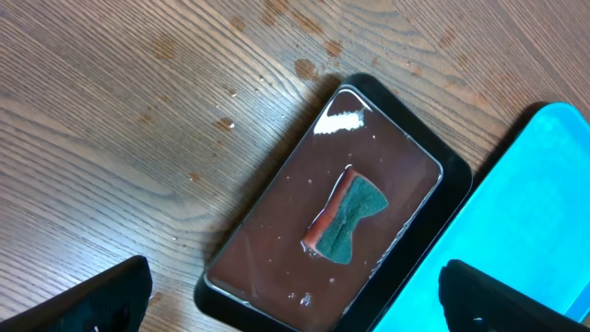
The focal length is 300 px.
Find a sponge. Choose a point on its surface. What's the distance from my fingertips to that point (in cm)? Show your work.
Where the fingertips would meet: at (293, 272), depth ~ 9.5 cm
Sponge: at (357, 201), depth ~ 30.7 cm
Ahead = object depth - fingertip depth = 30.7 - 9.5 = 21.2 cm
Right of the fingertips ~ 6.3 cm
Down from the fingertips ~ 0.2 cm
Total distance = sqrt(ahead**2 + right**2 + down**2) = sqrt(21.2**2 + 6.3**2 + 0.2**2) = 22.1 cm
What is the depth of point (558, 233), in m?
0.417
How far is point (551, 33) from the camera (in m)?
0.361
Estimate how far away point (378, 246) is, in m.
0.352
